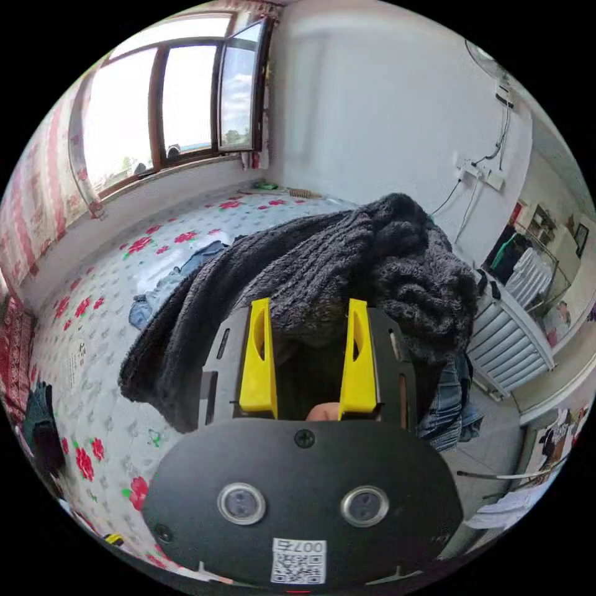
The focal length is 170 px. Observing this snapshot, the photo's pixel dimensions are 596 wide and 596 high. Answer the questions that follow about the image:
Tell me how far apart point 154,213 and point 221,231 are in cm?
86.1

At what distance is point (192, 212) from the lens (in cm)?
121.7

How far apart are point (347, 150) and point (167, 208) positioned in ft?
5.413

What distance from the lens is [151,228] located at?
103.2cm

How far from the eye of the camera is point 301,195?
156.9cm

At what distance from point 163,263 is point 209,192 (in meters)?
1.135

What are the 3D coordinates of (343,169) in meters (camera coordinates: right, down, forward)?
(0.370, -1.182, 1.219)

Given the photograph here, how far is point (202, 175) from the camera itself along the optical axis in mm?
1233

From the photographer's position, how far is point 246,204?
135.0 cm

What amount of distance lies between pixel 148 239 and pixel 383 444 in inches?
59.49

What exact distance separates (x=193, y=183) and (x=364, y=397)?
194.8 centimetres

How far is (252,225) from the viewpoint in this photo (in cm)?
107.8

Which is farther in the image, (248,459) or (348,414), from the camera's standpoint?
(348,414)

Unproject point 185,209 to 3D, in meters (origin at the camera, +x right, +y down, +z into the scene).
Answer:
(-1.067, -0.892, 1.274)

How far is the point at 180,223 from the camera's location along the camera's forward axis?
42.51 inches

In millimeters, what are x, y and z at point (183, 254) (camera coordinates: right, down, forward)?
(-643, -280, 815)

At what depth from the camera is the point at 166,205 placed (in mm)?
1148

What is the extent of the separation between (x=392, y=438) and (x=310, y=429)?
1.07 inches

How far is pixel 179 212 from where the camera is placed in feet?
4.060

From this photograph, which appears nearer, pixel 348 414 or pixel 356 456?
pixel 356 456
